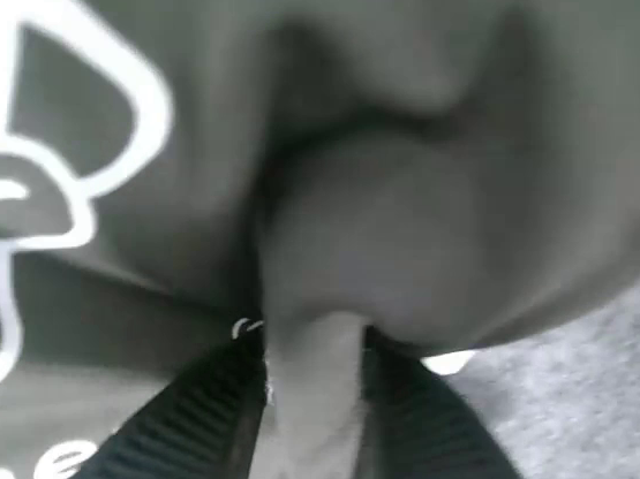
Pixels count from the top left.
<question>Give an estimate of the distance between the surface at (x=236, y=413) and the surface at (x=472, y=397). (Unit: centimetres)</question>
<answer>7.2 cm.</answer>
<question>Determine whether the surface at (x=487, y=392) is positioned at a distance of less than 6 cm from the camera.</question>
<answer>No.</answer>
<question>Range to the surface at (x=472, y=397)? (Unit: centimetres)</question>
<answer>14.1 cm.</answer>
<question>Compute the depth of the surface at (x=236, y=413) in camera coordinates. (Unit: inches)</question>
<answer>3.9 in.</answer>
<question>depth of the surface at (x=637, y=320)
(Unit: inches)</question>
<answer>5.0 in.</answer>
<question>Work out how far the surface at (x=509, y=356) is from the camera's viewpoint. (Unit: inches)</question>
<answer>5.0 in.</answer>
